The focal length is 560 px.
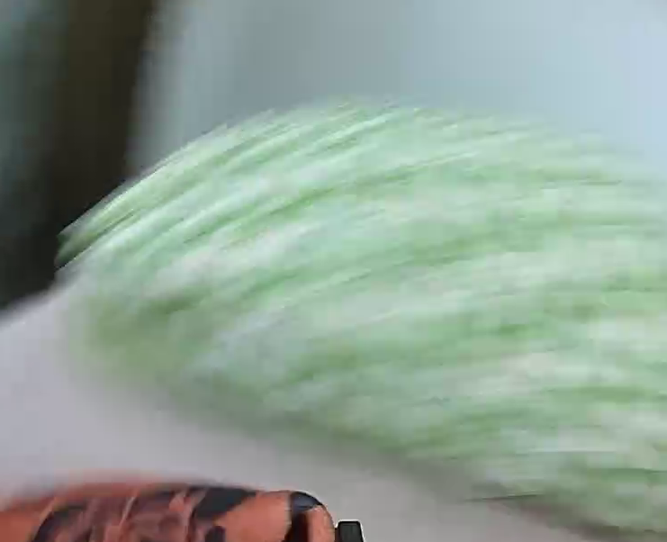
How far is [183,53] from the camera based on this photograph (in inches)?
37.57

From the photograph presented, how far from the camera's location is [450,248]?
374 millimetres

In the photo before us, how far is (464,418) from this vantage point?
346 millimetres

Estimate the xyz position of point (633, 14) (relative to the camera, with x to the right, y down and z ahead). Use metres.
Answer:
(0.402, -0.374, 0.629)

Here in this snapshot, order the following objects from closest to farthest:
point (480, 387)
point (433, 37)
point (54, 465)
point (54, 465)
point (480, 387)
point (433, 37)

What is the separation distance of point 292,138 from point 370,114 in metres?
0.09

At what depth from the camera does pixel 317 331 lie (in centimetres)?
34.2

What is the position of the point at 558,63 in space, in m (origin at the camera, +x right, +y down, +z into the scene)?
(0.307, -0.302, 0.697)

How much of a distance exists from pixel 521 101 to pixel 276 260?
539 mm

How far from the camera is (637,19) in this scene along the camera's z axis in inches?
24.69

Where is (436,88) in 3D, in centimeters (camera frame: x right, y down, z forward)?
(15.0, -27.4, 78.8)

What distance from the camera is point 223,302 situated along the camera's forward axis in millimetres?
345

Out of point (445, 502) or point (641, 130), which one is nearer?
point (445, 502)

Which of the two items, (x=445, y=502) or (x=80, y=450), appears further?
(x=445, y=502)

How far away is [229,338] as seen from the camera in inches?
13.76

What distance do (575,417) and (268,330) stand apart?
8.36 inches

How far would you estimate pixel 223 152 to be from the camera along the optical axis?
43.9cm

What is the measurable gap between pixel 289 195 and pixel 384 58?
515 mm

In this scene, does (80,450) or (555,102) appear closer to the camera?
(80,450)

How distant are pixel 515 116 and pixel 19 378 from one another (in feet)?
2.25

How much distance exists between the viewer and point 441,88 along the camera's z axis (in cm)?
78.3

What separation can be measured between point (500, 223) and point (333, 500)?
227 millimetres

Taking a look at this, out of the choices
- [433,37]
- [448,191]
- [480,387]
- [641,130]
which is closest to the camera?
[480,387]
